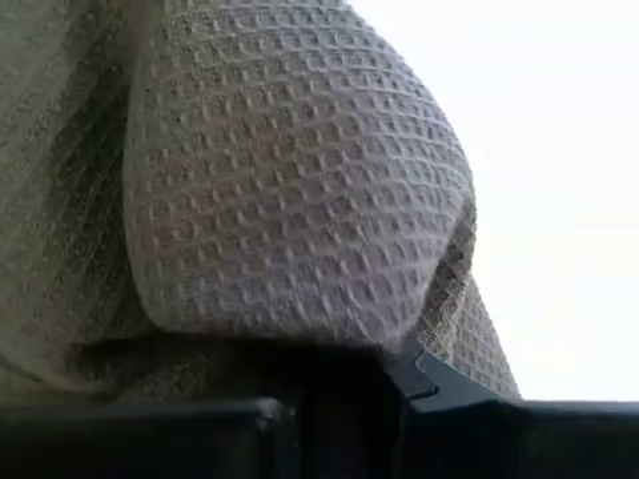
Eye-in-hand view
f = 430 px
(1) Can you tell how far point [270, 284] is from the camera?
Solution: 8.1 cm
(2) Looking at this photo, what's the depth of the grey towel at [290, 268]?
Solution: 8.2 cm
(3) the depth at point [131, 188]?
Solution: 8.3 cm
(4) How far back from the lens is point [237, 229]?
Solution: 8.2 cm
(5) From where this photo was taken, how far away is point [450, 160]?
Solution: 9.4 cm
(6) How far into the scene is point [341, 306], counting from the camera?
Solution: 8.1 cm
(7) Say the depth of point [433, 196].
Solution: 8.9 cm
